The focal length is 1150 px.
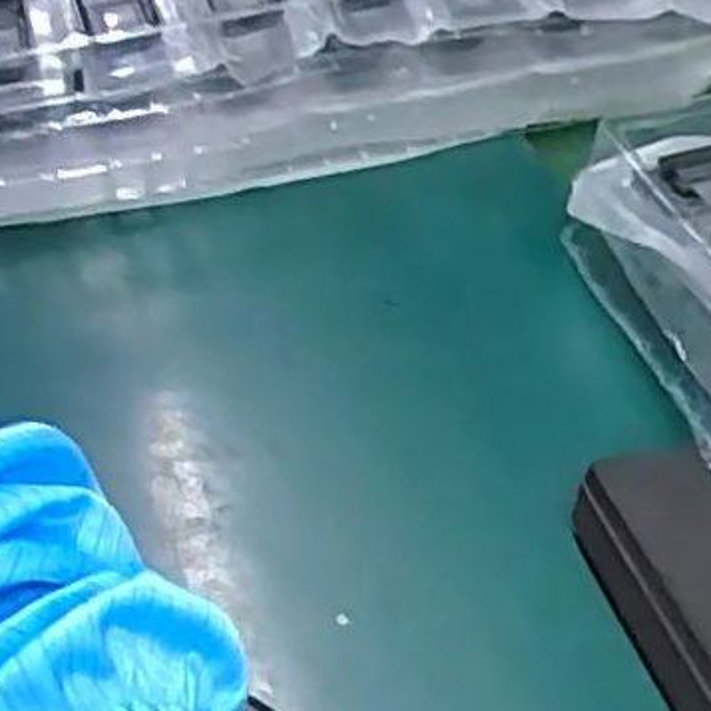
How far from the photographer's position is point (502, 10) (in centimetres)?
57.4

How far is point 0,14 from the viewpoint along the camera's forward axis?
0.552 m

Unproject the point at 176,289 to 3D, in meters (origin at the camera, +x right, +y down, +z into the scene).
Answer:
(-0.086, -0.032, 0.555)

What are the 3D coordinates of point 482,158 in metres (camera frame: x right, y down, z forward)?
(0.067, -0.103, 0.600)

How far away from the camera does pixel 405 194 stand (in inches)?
22.93

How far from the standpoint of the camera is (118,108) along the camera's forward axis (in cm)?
52.7

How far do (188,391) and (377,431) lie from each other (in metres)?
0.090

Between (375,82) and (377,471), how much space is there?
204mm

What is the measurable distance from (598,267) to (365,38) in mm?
164

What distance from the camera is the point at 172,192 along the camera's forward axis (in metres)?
0.558

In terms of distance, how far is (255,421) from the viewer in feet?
1.681

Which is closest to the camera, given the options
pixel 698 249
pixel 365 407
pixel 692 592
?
pixel 692 592

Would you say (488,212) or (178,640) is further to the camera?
(488,212)

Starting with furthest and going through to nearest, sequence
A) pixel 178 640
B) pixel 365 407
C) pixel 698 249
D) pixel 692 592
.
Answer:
pixel 365 407
pixel 698 249
pixel 692 592
pixel 178 640

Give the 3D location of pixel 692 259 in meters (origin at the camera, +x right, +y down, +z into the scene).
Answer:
(0.133, -0.038, 0.451)

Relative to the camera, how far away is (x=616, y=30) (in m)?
0.593

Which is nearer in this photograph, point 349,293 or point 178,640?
point 178,640

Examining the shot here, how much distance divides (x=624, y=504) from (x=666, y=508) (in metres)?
0.015

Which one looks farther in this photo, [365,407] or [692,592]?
[365,407]

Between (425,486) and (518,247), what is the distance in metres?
0.152

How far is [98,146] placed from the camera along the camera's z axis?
0.546 m

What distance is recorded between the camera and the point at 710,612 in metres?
0.359

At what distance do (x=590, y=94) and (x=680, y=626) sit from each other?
34.4 cm
